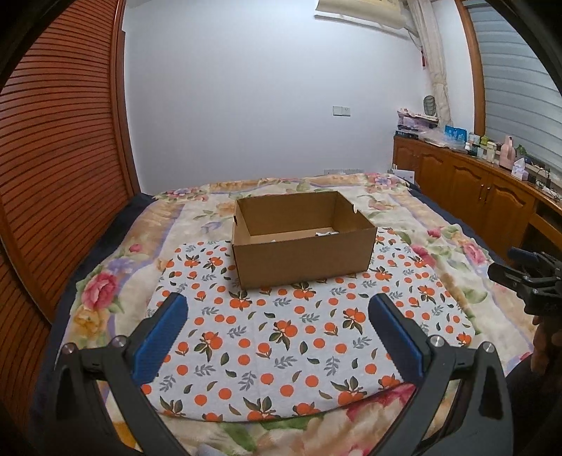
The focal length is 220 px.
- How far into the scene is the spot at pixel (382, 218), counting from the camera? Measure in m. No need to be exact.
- 0.78m
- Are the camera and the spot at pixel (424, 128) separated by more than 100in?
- nope
